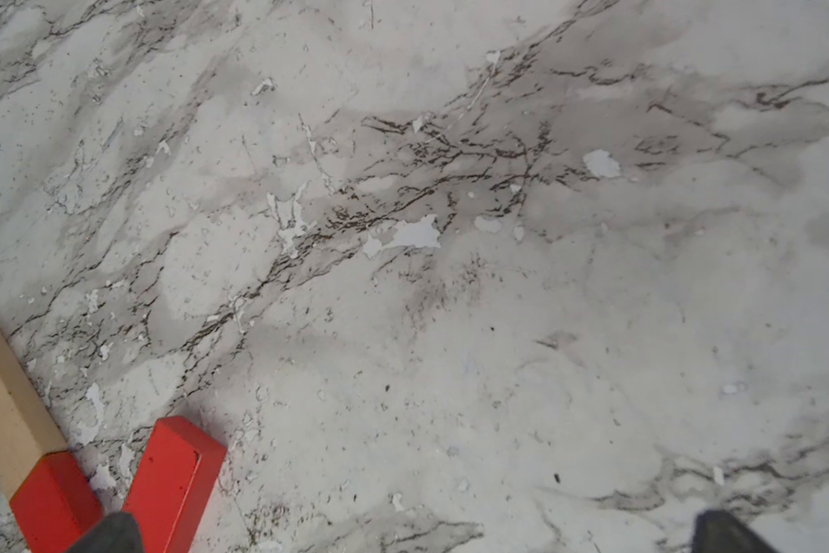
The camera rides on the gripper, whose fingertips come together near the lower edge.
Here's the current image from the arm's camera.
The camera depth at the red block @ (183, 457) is 0.23 m.
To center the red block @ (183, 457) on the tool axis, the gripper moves 0.09 m to the left and 0.09 m down.
